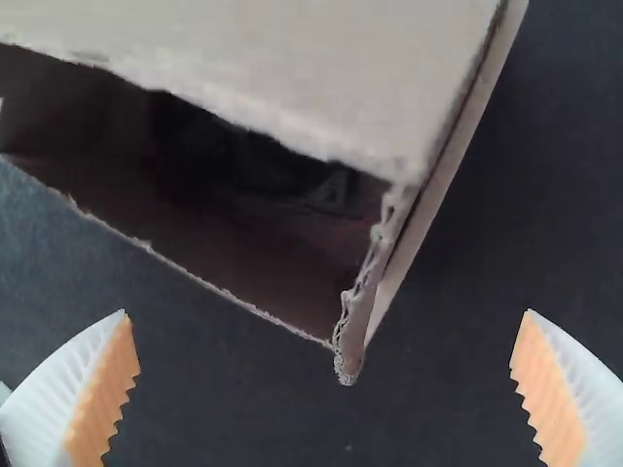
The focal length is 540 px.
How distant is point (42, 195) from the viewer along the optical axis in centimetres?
28.2

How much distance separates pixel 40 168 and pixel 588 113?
241mm

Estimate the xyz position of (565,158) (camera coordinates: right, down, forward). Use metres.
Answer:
(0.112, -0.040, 0.218)

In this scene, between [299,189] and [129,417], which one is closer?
[299,189]

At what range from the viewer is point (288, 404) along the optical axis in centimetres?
27.1

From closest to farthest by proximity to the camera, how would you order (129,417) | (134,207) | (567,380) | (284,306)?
(567,380) → (284,306) → (134,207) → (129,417)

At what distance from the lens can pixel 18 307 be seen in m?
0.304

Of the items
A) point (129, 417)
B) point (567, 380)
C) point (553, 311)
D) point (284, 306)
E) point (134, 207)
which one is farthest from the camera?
point (129, 417)

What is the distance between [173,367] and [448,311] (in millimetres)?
151

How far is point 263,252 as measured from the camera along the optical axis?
22.1 centimetres

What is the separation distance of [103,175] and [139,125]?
0.043m

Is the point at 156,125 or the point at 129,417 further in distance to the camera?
the point at 129,417

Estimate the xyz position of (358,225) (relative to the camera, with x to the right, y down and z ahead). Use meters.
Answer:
(0.018, -0.009, 0.240)

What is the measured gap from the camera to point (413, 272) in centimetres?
24.4

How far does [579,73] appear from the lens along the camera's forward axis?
8.19 inches

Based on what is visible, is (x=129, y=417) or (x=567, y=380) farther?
(x=129, y=417)

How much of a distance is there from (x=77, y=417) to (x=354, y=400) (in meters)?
0.189

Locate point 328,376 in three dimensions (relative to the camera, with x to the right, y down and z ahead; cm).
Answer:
(0.5, 6.6, 26.3)

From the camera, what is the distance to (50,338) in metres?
0.302

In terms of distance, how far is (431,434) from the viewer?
25.7 centimetres

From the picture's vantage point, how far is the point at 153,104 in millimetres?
241

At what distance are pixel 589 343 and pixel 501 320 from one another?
51 mm

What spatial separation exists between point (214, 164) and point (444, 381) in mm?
151
